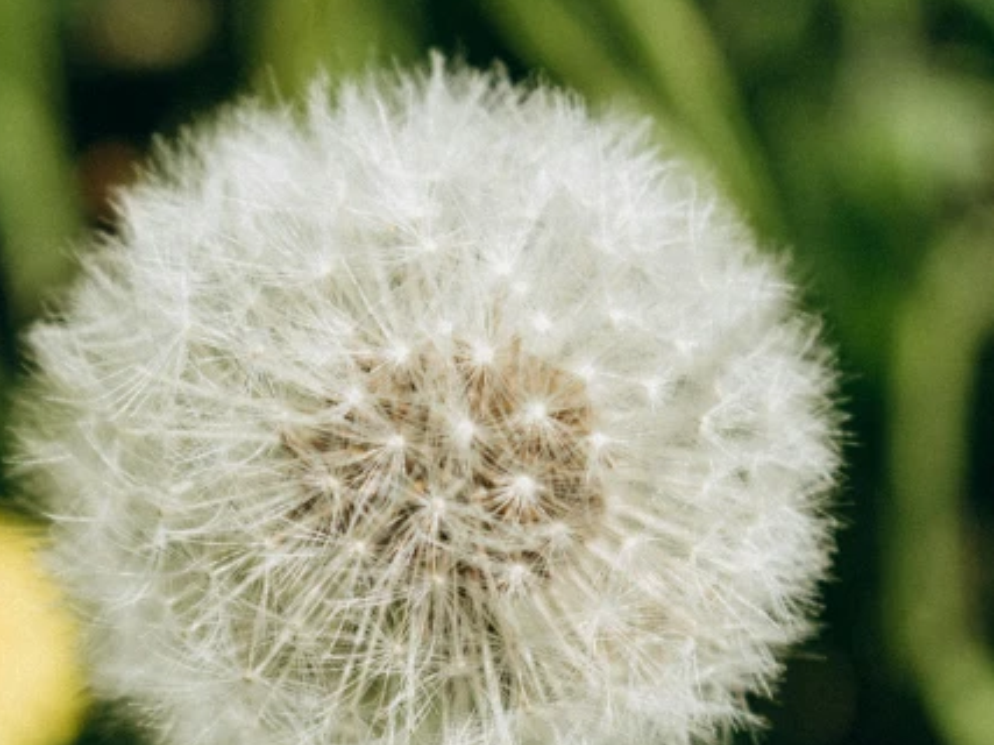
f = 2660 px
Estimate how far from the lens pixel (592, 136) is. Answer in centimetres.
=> 14.3 cm
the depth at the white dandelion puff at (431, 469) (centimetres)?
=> 13.8 cm
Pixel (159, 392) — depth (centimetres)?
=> 13.9 cm
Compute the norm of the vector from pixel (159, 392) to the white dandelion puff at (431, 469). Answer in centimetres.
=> 1.5 cm
